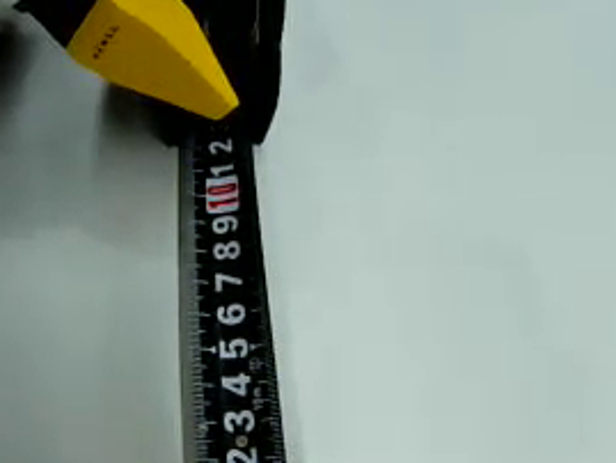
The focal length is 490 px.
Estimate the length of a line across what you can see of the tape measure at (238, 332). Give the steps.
Real size ≈ 2.3 cm
Endpoints: (183, 338), (269, 330)
Size in pixels = √((269 − 183)² + (338 − 330)²) = 86 px
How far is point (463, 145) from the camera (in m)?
0.174
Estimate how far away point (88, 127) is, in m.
0.174
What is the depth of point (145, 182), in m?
0.164
